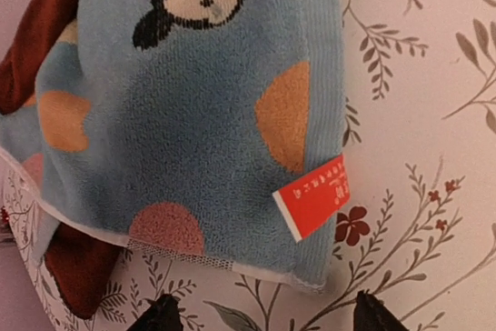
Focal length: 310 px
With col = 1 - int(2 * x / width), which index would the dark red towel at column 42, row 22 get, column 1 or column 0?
column 1
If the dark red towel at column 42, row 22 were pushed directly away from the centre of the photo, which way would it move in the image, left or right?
left
